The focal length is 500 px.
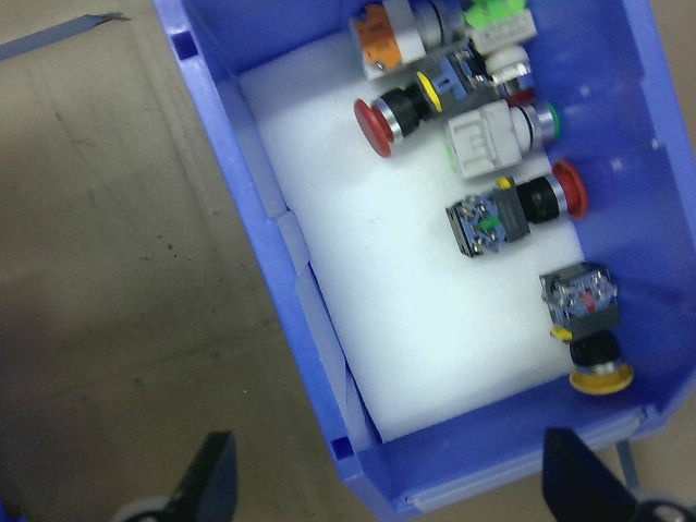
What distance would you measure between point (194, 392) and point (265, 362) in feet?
0.18

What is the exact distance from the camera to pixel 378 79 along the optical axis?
312mm

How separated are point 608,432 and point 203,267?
273mm

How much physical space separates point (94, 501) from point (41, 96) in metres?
0.29

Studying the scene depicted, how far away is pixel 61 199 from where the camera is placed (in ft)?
1.13

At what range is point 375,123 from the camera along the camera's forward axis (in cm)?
28.5

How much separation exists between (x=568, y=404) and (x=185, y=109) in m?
0.31

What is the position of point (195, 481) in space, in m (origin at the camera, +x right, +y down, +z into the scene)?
(-0.035, 0.050, 0.116)

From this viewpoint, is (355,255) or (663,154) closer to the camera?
(663,154)

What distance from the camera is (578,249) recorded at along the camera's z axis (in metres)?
0.33

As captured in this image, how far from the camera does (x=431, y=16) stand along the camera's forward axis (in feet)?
0.93

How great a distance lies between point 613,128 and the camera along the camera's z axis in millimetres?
251

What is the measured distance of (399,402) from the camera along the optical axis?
0.34 metres

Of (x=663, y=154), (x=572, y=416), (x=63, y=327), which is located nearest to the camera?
(x=663, y=154)

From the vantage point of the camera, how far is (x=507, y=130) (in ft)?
0.96

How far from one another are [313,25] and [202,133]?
0.11 metres

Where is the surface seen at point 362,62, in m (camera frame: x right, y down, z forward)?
(0.008, -0.114, 0.288)

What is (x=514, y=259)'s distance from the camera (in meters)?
0.34

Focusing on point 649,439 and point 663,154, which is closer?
point 663,154

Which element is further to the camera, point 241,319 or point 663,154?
point 241,319

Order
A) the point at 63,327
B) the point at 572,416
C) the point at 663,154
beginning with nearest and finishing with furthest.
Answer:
the point at 663,154 → the point at 572,416 → the point at 63,327

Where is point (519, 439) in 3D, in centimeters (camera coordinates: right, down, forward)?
(10.3, 10.7, 30.1)

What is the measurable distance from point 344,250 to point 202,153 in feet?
0.39
